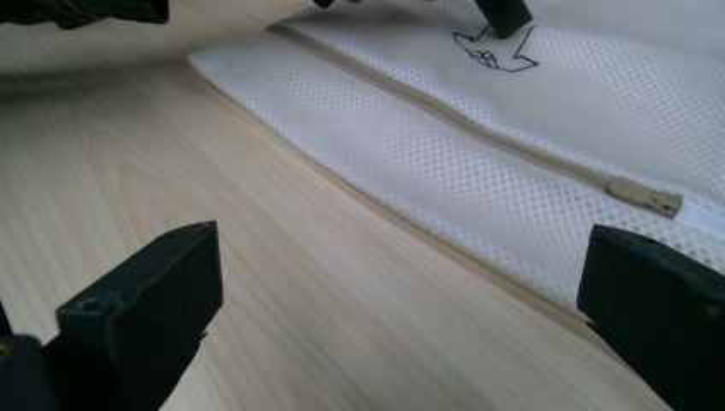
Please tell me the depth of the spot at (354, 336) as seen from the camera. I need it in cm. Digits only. 14.2
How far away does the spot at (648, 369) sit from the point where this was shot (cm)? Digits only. 7.3
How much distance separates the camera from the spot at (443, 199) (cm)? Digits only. 18.1
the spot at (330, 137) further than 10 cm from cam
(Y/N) Y
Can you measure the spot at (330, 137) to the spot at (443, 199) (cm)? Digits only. 7.4
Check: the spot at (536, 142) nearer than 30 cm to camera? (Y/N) Y
